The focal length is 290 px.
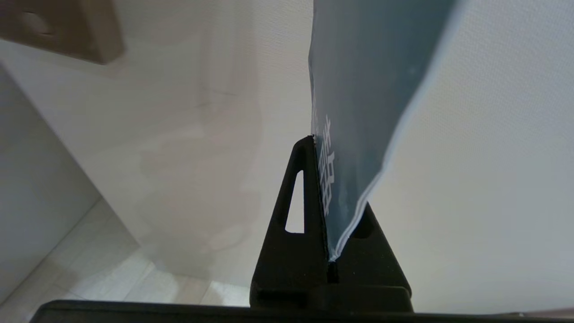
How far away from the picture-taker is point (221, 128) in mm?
254

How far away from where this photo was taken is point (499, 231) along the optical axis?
0.313m

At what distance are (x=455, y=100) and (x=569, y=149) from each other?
95 millimetres

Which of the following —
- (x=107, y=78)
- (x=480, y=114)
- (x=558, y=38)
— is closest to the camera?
(x=558, y=38)

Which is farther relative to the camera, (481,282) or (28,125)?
(28,125)

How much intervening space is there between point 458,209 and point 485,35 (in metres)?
0.195

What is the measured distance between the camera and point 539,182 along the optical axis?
0.229m

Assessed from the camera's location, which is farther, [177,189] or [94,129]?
[177,189]

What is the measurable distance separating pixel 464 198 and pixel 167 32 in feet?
0.923

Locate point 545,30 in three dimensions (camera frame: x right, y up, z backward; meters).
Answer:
(0.119, 0.062, -0.131)

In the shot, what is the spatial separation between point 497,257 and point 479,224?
4.75 inches

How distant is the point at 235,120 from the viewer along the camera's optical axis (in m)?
0.242

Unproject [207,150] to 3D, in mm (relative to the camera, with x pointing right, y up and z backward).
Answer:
(-80, 13, -288)

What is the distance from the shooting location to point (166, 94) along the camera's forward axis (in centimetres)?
23.0

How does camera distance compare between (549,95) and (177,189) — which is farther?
(177,189)

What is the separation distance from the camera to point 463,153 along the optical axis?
0.213m

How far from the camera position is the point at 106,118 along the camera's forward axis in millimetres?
271

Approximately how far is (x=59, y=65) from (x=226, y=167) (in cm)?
16.4

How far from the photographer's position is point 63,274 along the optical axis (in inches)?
32.73

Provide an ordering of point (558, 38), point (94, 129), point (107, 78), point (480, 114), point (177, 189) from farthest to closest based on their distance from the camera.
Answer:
point (177, 189), point (94, 129), point (107, 78), point (480, 114), point (558, 38)

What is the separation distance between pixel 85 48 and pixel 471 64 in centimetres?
23.0

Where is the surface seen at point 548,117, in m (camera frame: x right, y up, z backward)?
(0.158, 0.028, -0.171)

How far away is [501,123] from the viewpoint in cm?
18.2
